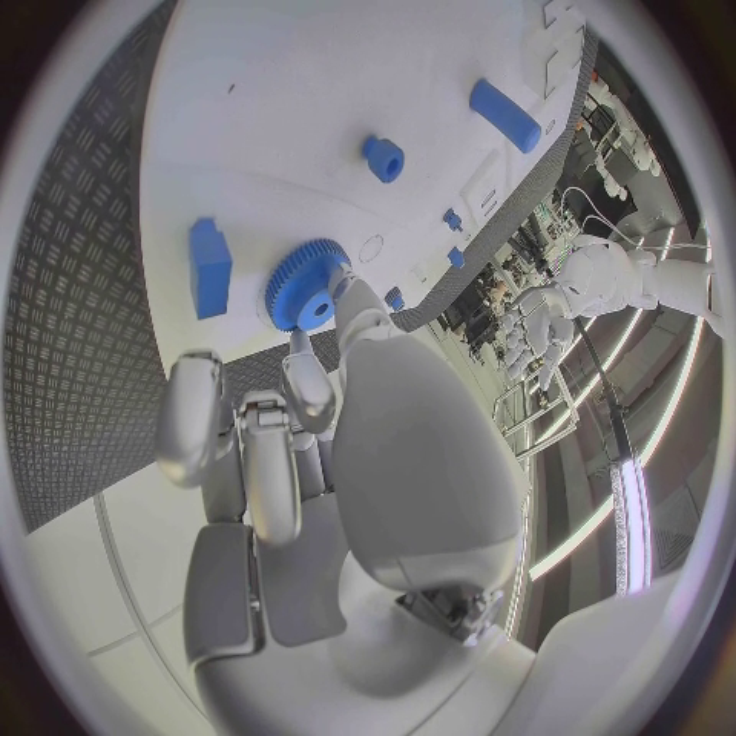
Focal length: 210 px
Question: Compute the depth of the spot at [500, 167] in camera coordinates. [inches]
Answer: 5.9

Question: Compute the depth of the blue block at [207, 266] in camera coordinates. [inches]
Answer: 2.1

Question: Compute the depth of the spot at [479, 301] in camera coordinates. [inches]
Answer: 63.9

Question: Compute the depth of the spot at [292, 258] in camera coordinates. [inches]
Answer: 4.1

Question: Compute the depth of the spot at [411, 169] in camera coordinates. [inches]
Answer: 4.2

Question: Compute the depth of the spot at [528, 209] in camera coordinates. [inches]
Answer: 15.4

